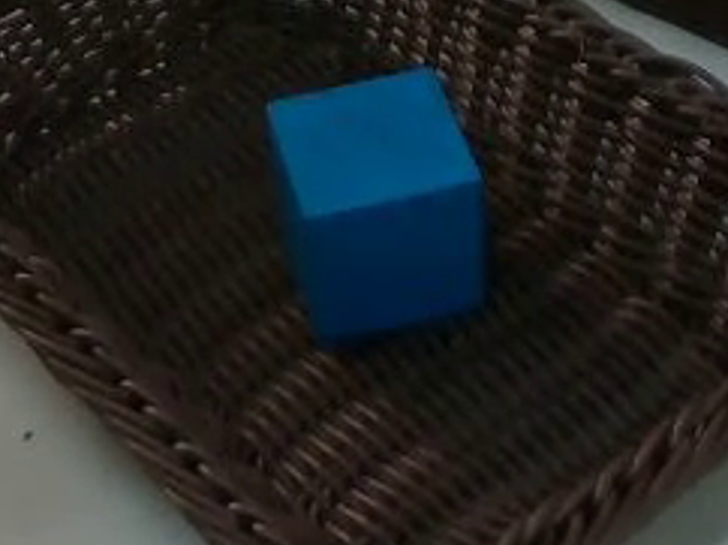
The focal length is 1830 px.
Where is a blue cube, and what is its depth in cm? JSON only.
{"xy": [386, 221], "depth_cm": 48.5}
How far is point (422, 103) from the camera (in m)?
0.505
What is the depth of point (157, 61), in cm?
60.3
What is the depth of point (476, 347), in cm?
51.2
